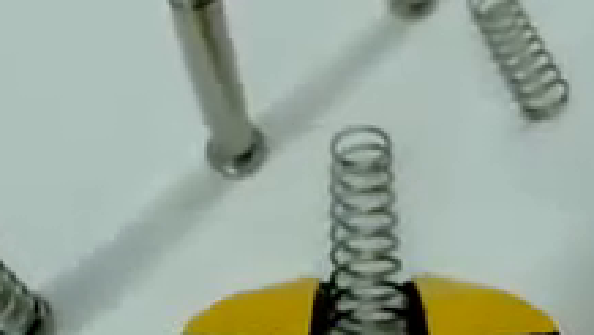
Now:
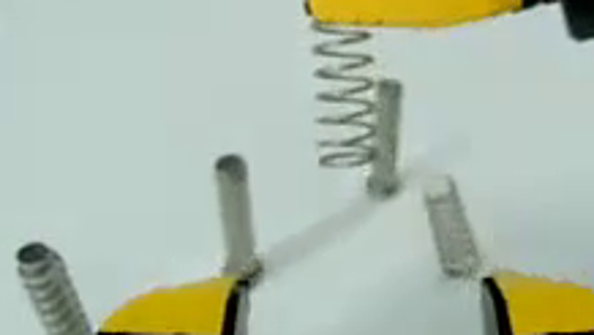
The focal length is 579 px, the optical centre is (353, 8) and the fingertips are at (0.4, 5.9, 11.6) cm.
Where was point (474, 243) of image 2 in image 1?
[556, 68]
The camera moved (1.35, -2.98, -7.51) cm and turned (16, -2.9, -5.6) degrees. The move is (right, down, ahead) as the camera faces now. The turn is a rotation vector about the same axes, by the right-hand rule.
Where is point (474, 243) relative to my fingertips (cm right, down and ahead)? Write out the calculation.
Match in image 1: (556, 68)
Lens distortion: significant, but it mostly cancels in the depth
With the camera's turn undone = (556, 68) rotated by (-16, 2.9, 5.6) degrees = (591, 268)
Parallax in x = 591 - 474 = 117 px
Pixels from centre = 591 - 353 = 238 px
Depth = (focal length · move right - pixels from centre · move ahead) / parallax = (579 · 1.35 - 238 · (-7.51)) / 117 = (781.65 - (-1787.38)) / 117 = 2569.03 / 117 = 22.0 cm
Right of the camera ≈ 5.0 cm
Down from the camera ≈ 9.7 cm
Offset = (right, down, depth) - fingertips = (5.0, 9.7, 22.0) - (0.4, 5.9, 11.6) = (4.6, 3.8, 10.4) cm
Would the fingertips close on that exact spot? no
